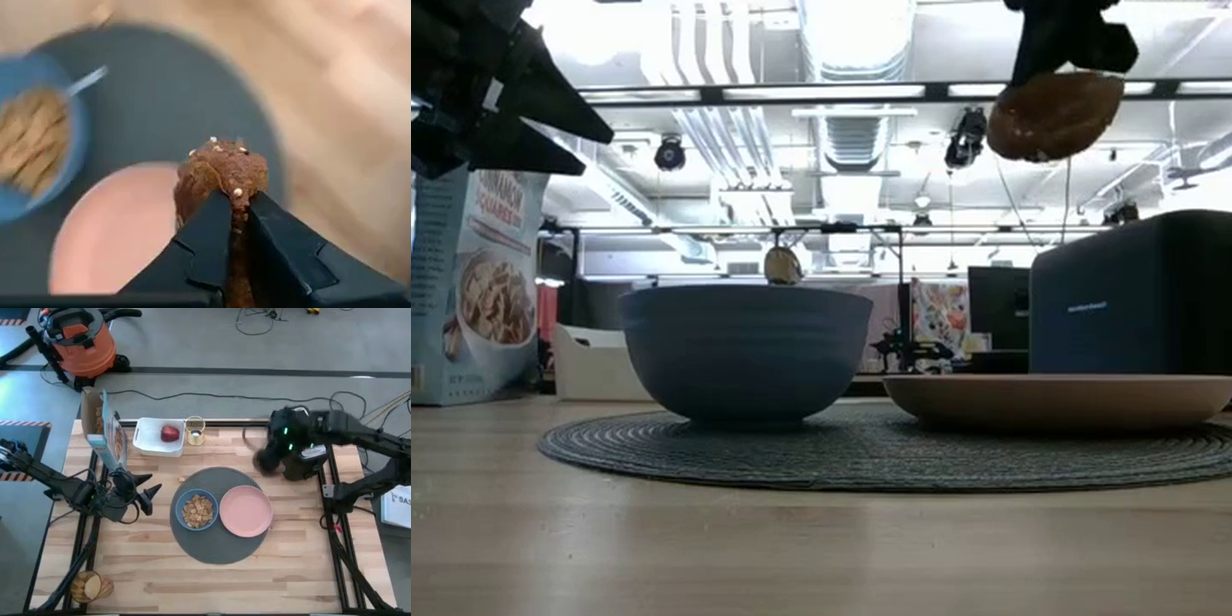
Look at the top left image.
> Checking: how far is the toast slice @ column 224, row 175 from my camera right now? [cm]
10.9 centimeters from the camera.
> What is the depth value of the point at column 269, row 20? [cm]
40.0 centimeters, roughly.
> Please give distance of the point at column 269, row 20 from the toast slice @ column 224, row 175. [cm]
Close to 32.8 centimeters.
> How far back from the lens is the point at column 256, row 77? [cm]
Roughly 39.5 centimeters.
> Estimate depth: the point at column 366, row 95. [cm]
The depth is 37.0 centimeters.
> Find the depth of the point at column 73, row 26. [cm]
Approximately 44.7 centimeters.
